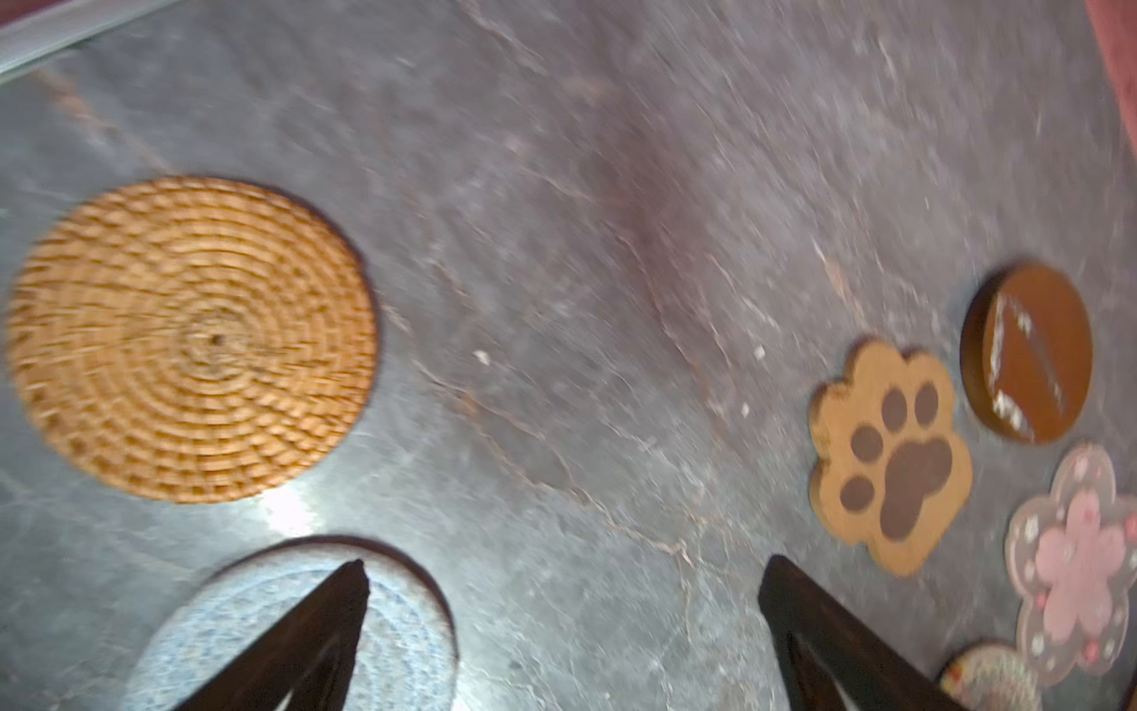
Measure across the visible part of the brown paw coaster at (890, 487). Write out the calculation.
Real size ≈ 12.0 cm
Edge pixels: (833, 535), (944, 367)
Apparent size = sqrt((944 - 833)^2 + (535 - 367)^2) = 201 px
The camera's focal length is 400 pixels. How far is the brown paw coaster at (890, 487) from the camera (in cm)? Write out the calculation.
Depth = focal length * real size / apparent size = 400 * 12.0 / 201 = 23.9 cm
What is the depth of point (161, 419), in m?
0.14
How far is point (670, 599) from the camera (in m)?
0.20
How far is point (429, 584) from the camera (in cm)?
16.6
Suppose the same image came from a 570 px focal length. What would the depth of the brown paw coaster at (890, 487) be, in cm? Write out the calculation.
Depth = focal length * real size / apparent size = 570 * 12.0 / 201 = 34.0 cm
